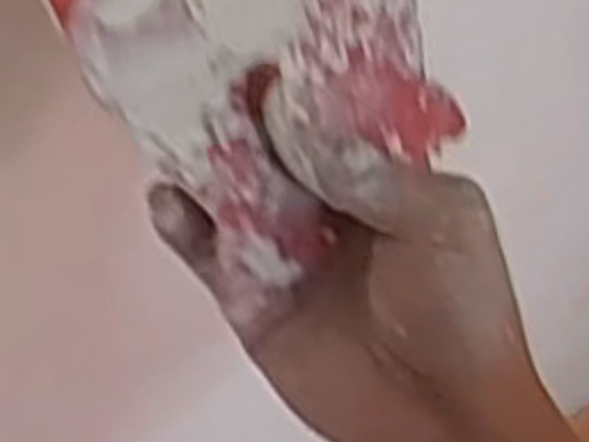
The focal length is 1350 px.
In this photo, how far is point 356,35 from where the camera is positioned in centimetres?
37.8

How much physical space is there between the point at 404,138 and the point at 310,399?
80 millimetres

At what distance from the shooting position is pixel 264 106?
1.137 ft

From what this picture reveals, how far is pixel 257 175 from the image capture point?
13.98 inches

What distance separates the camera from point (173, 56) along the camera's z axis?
0.336m

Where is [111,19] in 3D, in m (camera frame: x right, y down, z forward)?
(-0.044, -0.048, 0.323)

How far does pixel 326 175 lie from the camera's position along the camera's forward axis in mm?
352

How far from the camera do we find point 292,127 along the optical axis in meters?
0.347

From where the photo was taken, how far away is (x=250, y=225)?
0.354 metres

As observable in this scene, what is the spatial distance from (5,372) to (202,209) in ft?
1.244

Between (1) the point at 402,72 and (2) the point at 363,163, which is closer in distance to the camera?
(2) the point at 363,163

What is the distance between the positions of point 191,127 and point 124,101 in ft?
0.069

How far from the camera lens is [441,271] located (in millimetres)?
354

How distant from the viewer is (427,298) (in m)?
0.357

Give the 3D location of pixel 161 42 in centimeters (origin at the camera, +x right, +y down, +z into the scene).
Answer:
(-3.3, -4.4, 33.3)

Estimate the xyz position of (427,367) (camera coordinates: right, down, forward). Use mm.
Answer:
(36, 39, 365)

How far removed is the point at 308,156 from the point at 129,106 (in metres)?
0.051

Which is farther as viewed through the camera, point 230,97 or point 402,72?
point 402,72
